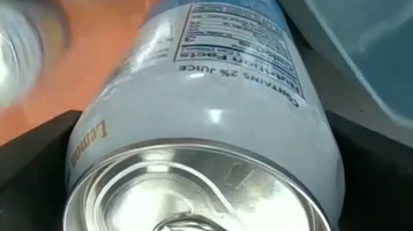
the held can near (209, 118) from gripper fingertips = 4.0 cm.
